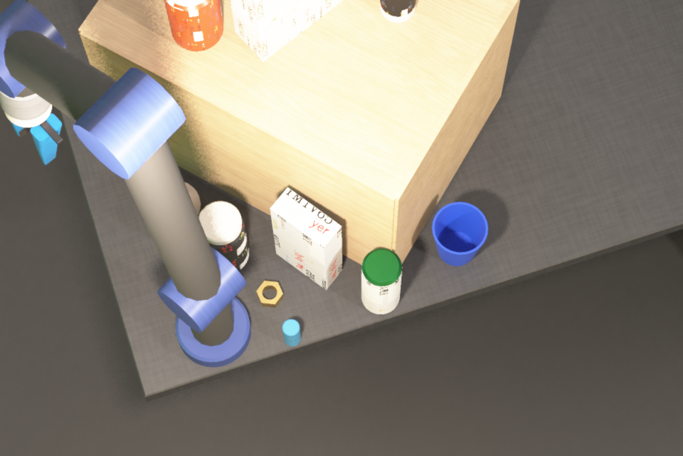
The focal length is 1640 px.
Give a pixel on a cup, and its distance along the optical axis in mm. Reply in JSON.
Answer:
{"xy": [459, 232], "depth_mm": 2305}

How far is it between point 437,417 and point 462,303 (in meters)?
0.228

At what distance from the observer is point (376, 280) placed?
214.5 centimetres

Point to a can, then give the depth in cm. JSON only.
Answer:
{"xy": [380, 281], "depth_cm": 214.5}

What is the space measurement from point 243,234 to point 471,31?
0.410 metres

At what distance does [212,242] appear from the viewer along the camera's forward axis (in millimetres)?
2173

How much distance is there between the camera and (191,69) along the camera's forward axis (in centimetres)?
205.8

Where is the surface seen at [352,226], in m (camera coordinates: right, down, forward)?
(0.015, -0.002, 2.167)

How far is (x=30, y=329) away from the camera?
3.121 meters

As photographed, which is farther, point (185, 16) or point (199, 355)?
point (199, 355)

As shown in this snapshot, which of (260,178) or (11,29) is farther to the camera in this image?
(260,178)

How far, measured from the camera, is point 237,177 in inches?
88.39

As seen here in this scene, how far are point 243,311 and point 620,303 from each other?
1.114 metres

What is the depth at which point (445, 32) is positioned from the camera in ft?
6.799

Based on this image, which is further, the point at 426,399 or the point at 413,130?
the point at 426,399

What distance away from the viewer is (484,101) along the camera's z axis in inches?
88.66

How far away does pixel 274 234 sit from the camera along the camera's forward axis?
222.2cm

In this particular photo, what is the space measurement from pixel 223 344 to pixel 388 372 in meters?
0.909

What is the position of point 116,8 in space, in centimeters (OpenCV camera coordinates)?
(-28.6, -27.9, 208.8)
